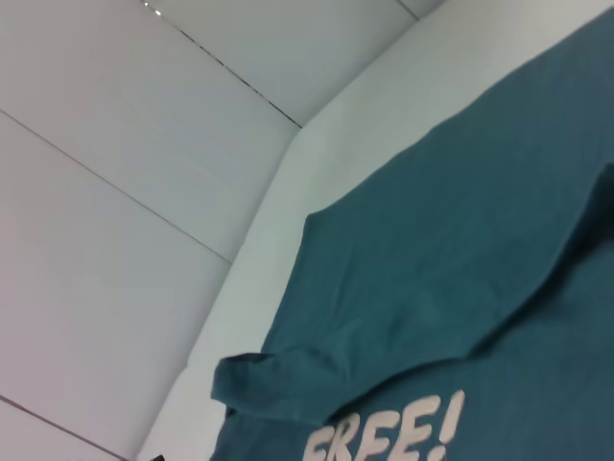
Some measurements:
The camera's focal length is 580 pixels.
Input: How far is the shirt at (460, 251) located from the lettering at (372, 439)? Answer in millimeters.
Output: ~162 millimeters.
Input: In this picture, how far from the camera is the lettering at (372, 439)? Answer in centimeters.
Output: ~41.7 centimeters.
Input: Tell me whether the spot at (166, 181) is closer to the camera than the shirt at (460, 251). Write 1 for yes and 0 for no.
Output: 0
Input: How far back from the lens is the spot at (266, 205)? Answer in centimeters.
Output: ~113.5 centimeters.
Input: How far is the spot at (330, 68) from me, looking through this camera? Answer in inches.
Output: ~45.3 inches.
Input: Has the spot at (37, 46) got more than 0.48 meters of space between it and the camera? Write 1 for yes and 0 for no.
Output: 1
